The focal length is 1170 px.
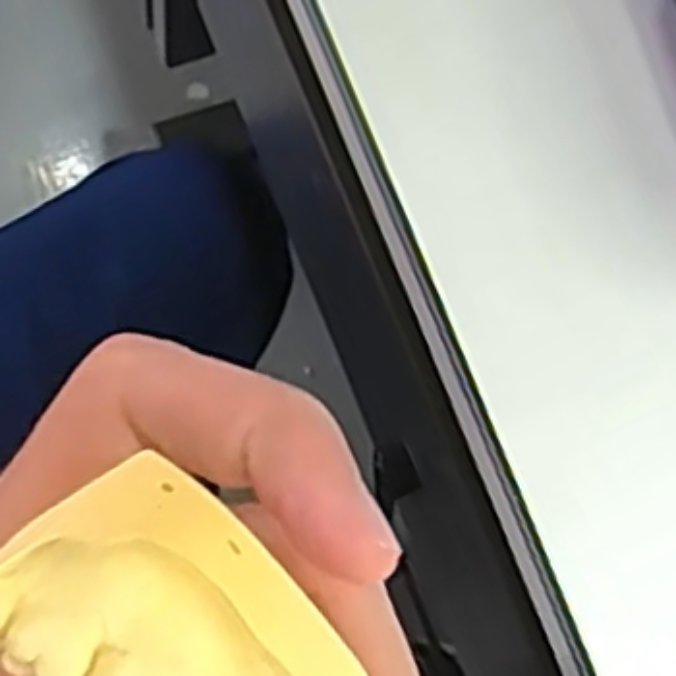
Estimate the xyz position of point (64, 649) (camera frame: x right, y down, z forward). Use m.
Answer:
(-0.031, 0.036, 0.132)

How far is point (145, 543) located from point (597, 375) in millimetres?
209

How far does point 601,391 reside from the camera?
0.325 metres

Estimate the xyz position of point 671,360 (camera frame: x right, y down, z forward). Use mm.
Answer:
(89, 6, 328)

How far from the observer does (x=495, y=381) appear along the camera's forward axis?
1.055 feet

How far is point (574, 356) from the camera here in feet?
1.069

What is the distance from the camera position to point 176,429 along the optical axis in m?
0.152

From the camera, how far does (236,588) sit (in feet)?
0.460

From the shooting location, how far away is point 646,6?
345 mm

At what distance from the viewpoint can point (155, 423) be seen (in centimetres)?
15.3

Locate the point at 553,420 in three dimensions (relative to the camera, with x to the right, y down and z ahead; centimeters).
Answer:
(5.7, 2.2, 32.2)

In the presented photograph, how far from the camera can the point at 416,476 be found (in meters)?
0.461

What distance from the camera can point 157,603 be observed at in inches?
5.41
